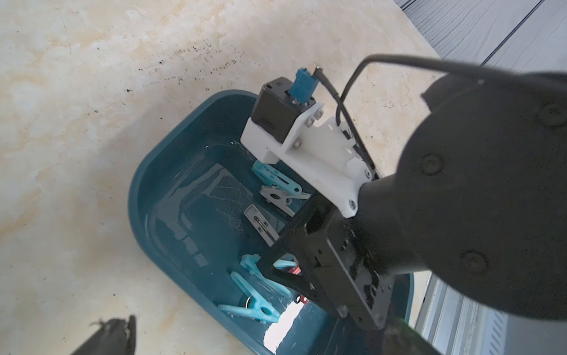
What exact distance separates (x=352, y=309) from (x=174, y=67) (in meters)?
0.26

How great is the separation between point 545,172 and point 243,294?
0.22m

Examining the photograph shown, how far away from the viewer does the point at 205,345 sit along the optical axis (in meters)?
0.22

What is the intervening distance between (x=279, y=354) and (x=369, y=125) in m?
0.32

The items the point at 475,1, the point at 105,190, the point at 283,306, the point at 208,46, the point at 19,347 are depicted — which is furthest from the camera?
the point at 475,1

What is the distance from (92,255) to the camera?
194mm

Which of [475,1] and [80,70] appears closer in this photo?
[80,70]

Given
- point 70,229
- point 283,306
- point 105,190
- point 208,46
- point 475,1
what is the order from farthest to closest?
point 475,1 > point 208,46 > point 283,306 > point 105,190 > point 70,229

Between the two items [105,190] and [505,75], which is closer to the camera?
[505,75]

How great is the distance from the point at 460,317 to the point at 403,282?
183mm

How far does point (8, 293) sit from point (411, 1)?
0.83m

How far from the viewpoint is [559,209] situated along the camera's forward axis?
76 mm

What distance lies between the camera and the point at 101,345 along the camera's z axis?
0.08 metres

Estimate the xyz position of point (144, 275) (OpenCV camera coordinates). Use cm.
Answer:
(-10.9, 7.2, 21.0)

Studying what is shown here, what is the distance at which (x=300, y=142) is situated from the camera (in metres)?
0.19

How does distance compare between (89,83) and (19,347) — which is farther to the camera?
(89,83)

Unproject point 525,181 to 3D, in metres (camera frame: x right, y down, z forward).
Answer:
(0.058, 0.000, 0.077)

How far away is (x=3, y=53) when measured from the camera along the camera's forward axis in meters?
0.20

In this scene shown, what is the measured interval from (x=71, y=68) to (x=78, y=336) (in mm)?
204

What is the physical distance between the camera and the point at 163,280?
8.55 inches

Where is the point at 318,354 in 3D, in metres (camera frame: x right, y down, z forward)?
(0.029, 0.148, 0.267)

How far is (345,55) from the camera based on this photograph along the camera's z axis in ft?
1.54

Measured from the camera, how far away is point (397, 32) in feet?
1.97
